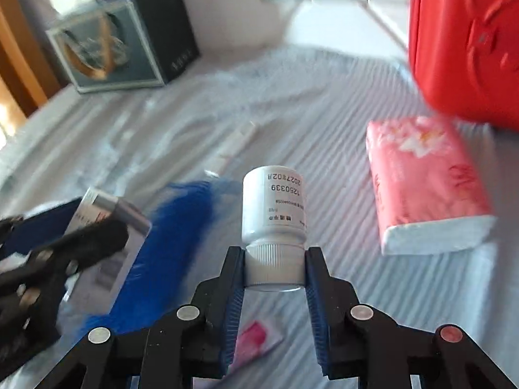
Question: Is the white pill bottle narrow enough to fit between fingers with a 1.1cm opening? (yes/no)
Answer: No

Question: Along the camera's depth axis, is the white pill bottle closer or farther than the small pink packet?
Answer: Closer

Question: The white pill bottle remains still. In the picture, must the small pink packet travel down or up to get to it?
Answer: Up

